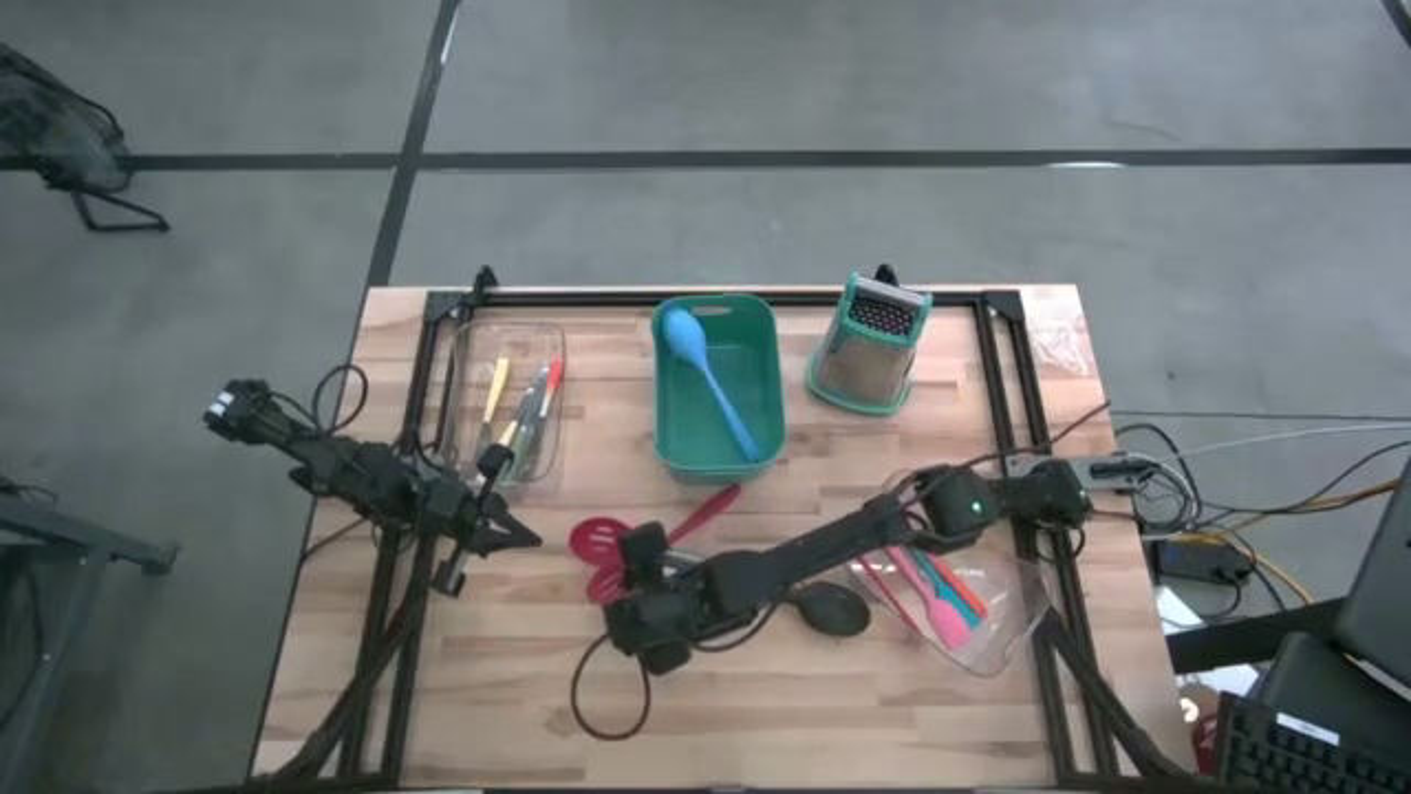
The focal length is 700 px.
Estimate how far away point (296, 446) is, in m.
0.866
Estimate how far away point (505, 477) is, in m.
0.903
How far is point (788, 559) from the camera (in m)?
0.741
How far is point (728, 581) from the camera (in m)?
0.752
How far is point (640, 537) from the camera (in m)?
0.882
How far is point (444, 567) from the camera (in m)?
0.801
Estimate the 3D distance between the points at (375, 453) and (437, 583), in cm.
16.2
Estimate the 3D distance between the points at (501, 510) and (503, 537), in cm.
3.2
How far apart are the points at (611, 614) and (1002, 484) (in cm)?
48.1
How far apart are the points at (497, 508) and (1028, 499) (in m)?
0.632
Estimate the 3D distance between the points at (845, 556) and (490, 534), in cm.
41.3
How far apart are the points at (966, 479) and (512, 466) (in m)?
0.552
